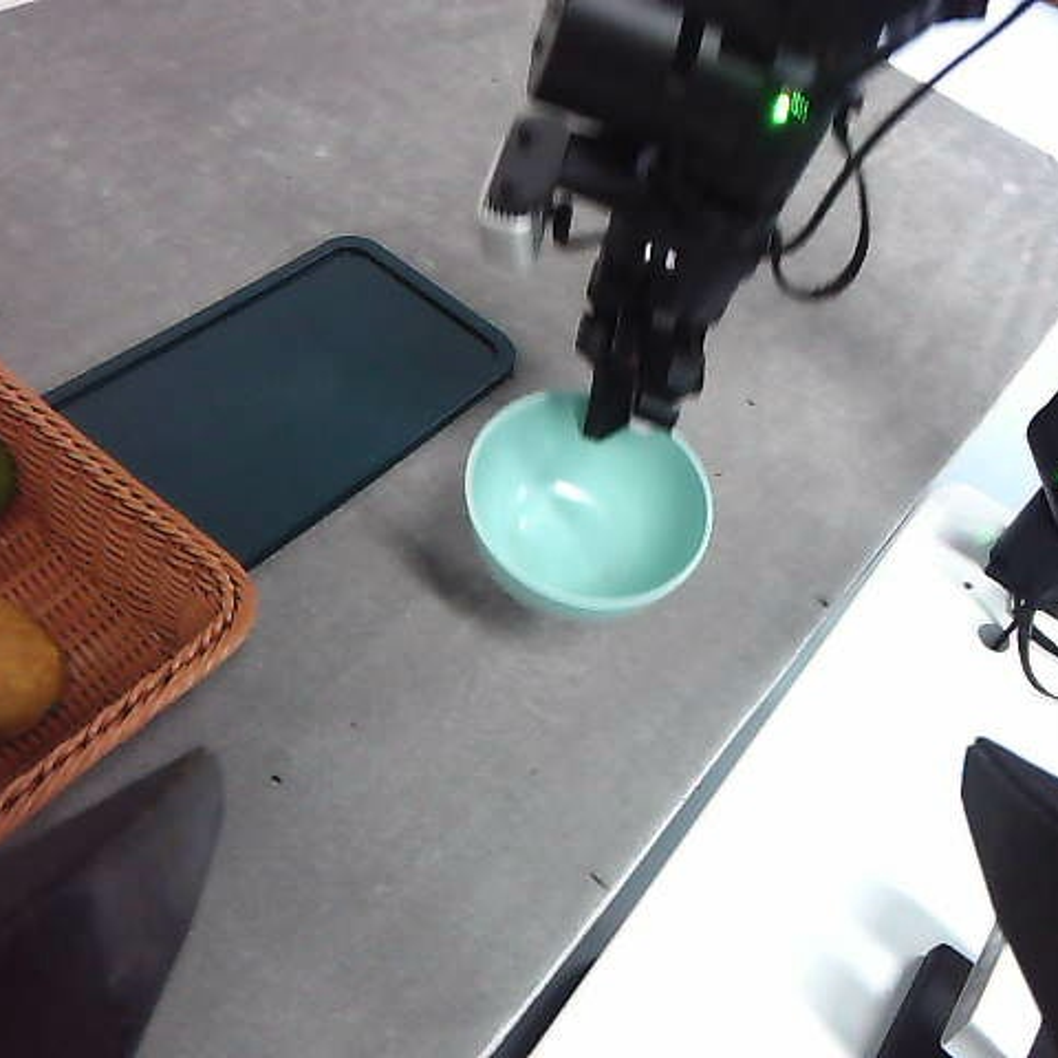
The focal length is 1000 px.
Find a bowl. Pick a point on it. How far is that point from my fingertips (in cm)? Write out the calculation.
Where the fingertips would meet: pixel (604, 770), depth ≈ 12.3 cm
Bowl: pixel (591, 527), depth ≈ 54.7 cm
Ahead = object depth − fingertip depth = 54.7 − 12.3 = 42.4 cm
Right of the fingertips ≈ -0.4 cm
Down from the fingertips ≈ -3.1 cm
Total distance = √(ahead² + right² + down²) = √(42.4² + (-0.4)² + (-3.1)²) = 42.5 cm
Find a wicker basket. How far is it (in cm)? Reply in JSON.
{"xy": [146, 605], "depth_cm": 49.1}
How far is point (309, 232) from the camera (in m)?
0.70
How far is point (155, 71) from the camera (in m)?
0.78
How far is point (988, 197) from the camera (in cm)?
90.8
